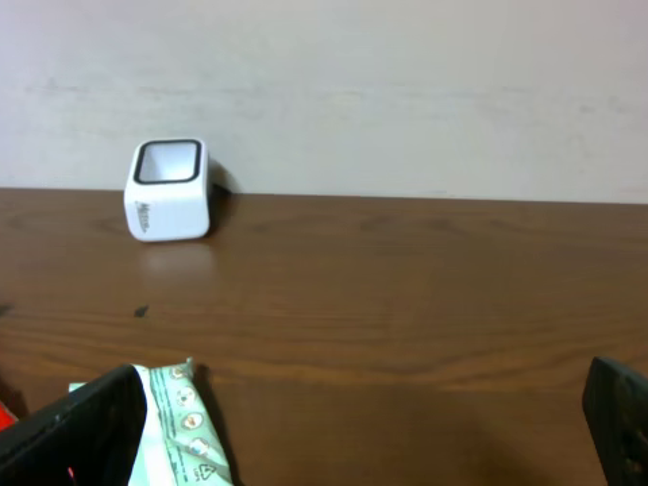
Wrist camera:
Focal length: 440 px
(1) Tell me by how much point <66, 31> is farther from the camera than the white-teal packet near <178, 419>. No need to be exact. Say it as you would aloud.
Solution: Two hundred eighty-seven millimetres
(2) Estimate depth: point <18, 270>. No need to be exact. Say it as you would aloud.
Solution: Four hundred sixty-nine millimetres
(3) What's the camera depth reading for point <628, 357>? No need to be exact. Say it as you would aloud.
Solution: Three hundred thirty-two millimetres
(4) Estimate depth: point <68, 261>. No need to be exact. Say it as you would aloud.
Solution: Four hundred eighty-three millimetres
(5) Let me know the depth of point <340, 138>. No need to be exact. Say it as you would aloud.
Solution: Five hundred eighty-seven millimetres
